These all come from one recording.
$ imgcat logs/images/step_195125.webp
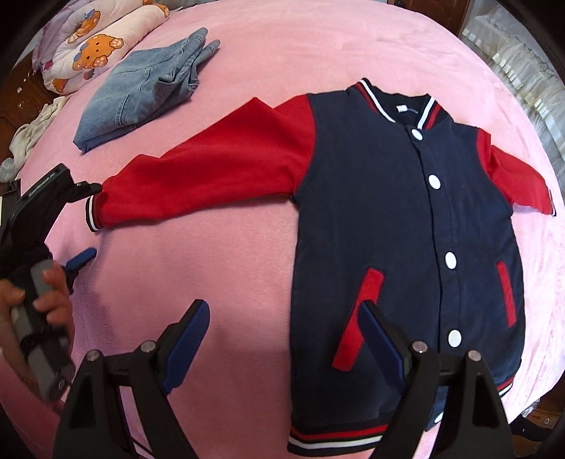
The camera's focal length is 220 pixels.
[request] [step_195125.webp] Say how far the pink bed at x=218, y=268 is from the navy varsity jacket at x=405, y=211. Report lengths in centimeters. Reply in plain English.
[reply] Estimated: 18.7cm.
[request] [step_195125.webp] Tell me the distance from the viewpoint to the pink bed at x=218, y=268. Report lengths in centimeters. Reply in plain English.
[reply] Close to 19.3cm.
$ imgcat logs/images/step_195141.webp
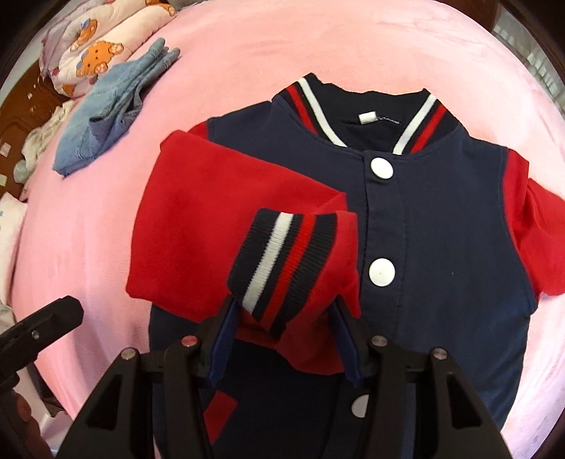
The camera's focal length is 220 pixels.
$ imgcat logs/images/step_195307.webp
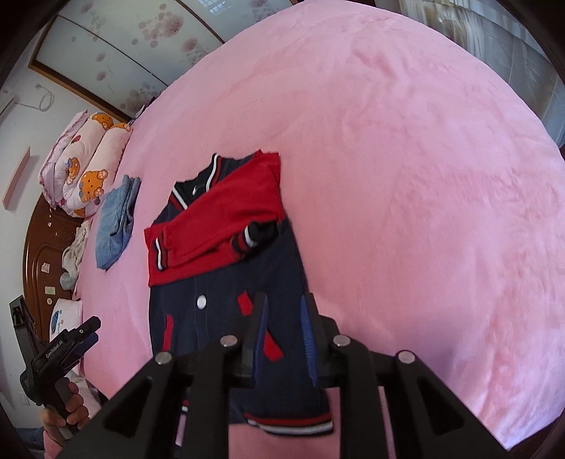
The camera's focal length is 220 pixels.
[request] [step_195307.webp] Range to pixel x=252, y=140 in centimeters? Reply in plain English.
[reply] Approximately 32.8cm.
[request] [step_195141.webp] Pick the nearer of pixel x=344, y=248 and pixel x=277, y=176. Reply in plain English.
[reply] Pixel x=344, y=248, by the look of it.
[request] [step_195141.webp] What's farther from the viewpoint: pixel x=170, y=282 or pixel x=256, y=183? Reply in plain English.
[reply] That would be pixel x=256, y=183.
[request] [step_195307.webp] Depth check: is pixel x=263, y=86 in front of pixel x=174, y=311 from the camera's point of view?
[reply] No.
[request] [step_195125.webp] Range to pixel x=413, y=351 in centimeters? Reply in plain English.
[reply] It's about 6.9cm away.
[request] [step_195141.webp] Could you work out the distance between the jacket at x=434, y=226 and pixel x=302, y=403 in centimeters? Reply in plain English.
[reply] It comes to 14.1cm.
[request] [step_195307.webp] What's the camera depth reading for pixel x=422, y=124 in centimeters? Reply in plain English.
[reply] About 18.9cm.
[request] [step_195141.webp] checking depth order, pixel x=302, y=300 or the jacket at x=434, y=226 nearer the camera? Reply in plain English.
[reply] It looks like pixel x=302, y=300 is nearer.
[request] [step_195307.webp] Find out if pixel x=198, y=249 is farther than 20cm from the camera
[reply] Yes.
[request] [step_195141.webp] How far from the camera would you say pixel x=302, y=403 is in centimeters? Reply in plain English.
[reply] Roughly 10.7cm from the viewpoint.
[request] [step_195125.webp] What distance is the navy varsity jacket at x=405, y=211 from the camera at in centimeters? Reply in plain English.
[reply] Somewhere near 18.4cm.
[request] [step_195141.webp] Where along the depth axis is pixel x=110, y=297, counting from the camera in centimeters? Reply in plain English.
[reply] Close to 16.5cm.
